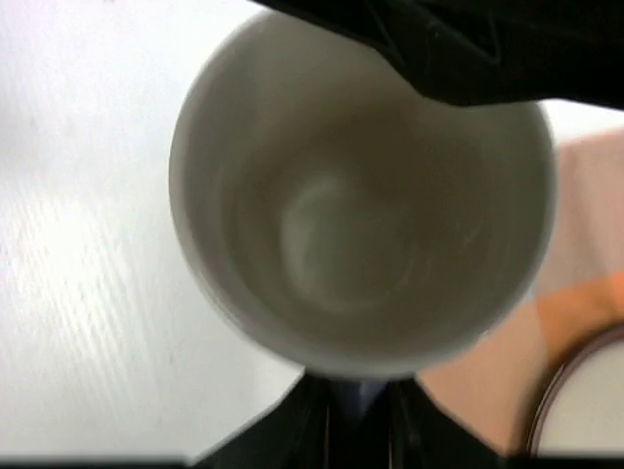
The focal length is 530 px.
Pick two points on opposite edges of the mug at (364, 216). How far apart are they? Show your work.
Actual size ≈ 7.7 cm
Edges: (171, 149), (533, 276)
Apparent size = sqrt((533 - 171)^2 + (276 - 149)^2) = 384 px
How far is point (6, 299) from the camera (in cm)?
28.3
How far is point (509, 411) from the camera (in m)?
0.357
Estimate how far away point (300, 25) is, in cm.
11.1
